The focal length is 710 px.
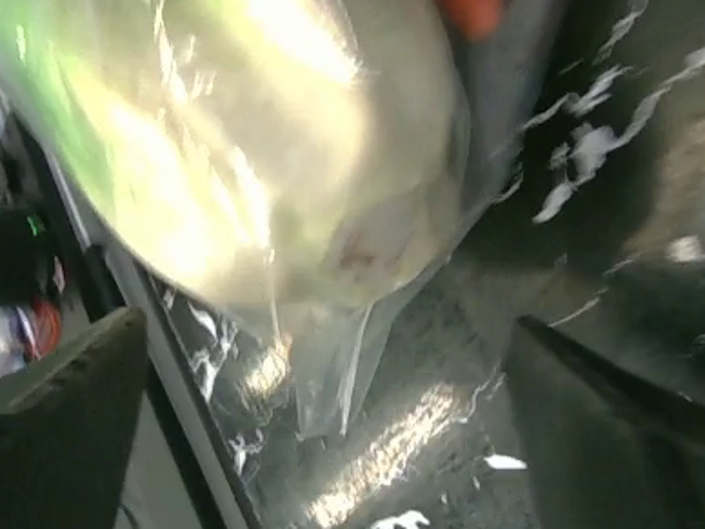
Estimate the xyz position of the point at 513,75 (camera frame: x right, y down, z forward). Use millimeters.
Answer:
(40, -48, 179)

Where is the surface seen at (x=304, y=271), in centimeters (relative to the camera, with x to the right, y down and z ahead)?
(-1.0, 0.1, 14.0)

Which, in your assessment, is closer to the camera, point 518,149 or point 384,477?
point 518,149

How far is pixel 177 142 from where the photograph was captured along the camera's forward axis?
141 millimetres

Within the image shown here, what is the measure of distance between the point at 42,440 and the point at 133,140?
7.2 cm

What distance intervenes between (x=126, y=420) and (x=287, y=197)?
0.052 metres

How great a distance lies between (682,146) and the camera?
5.90 inches

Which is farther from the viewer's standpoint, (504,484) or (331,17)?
(504,484)

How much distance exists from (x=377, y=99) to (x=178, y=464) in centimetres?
24.4

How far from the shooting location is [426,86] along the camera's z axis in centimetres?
13.7

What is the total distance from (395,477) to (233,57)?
0.143 metres

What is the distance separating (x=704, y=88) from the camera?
0.478 ft

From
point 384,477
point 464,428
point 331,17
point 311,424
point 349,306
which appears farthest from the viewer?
point 311,424

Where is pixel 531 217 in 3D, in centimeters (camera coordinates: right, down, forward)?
(4.4, -1.2, 17.9)

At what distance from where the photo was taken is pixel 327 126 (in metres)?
0.130

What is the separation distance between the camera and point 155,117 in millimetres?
142

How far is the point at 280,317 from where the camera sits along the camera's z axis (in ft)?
0.483

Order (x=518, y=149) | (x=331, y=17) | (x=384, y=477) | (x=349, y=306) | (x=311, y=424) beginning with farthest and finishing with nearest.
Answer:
(x=311, y=424) > (x=384, y=477) > (x=518, y=149) > (x=349, y=306) > (x=331, y=17)

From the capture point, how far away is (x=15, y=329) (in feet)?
1.505

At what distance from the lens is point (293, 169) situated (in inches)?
5.21

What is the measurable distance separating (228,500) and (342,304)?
183 mm

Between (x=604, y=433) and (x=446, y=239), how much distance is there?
2.56 inches
